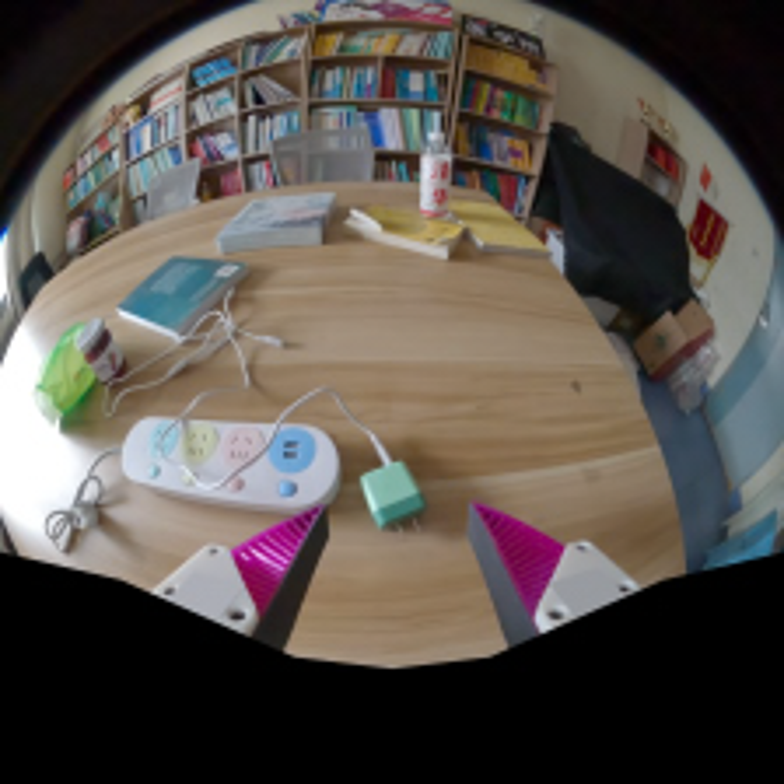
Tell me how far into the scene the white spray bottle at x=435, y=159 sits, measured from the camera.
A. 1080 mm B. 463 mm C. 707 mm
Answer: B. 463 mm
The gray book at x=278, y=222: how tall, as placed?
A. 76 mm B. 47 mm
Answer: B. 47 mm
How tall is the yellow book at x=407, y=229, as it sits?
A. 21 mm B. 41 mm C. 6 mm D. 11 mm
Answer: B. 41 mm
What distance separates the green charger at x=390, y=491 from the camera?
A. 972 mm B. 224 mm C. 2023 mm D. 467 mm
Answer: B. 224 mm
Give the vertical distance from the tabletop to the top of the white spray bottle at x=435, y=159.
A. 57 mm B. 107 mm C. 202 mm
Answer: C. 202 mm
